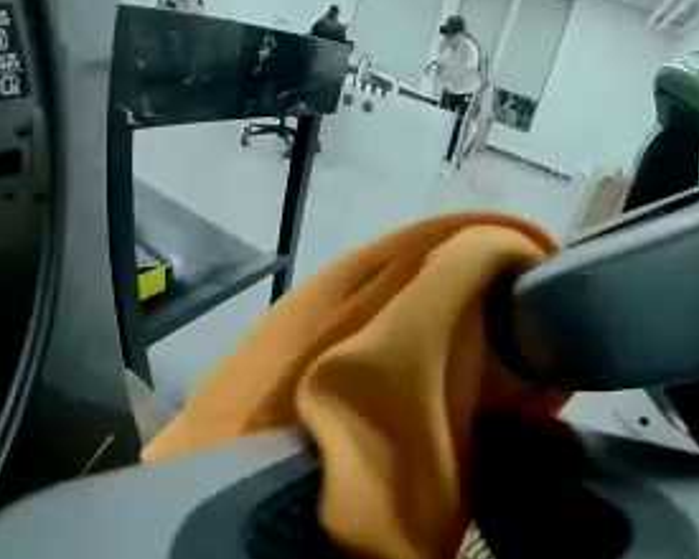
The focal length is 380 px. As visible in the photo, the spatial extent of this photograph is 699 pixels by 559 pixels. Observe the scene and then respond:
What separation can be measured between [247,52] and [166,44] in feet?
0.460

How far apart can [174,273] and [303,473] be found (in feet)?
2.666

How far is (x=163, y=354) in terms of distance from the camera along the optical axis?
107.0 cm

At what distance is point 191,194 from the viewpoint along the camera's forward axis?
206.0cm

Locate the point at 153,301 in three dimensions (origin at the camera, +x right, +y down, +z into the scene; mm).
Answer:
(-372, 46, 721)

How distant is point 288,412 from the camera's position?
87 millimetres

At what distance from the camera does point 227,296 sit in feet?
2.675

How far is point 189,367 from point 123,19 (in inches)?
35.27

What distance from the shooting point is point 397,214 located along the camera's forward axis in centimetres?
228.5

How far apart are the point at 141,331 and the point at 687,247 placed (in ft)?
2.381

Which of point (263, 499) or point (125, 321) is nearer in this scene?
point (263, 499)

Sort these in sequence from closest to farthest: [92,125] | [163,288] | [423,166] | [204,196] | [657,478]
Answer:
[657,478]
[92,125]
[163,288]
[204,196]
[423,166]

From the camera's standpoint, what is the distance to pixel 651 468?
2.12 inches

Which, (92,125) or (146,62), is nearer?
(92,125)

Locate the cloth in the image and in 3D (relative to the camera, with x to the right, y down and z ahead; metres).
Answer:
(387, 397), at (0.007, 0.023, 0.073)

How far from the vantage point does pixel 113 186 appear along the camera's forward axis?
476mm

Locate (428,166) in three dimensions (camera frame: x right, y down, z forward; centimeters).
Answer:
(61.0, -90.0, 289.9)

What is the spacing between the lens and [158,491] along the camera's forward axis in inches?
2.54
